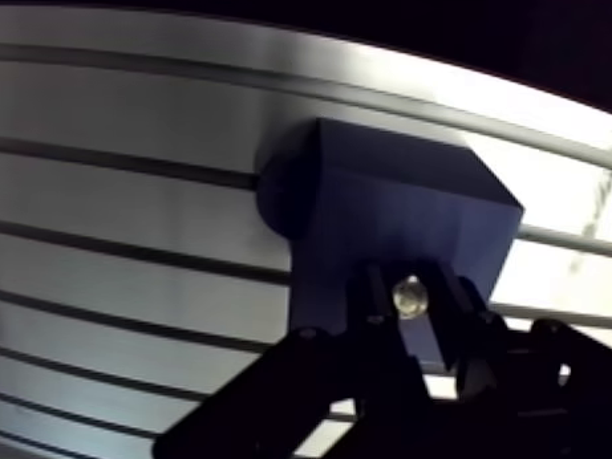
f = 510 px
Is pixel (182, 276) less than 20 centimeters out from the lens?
Nope.

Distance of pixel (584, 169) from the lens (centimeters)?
23.5 centimeters.

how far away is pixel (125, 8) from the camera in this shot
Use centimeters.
20.6 centimeters.

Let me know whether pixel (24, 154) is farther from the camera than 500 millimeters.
Nope.

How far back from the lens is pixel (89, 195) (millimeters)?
246 millimeters.

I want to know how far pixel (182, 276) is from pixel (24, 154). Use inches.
4.3 inches.

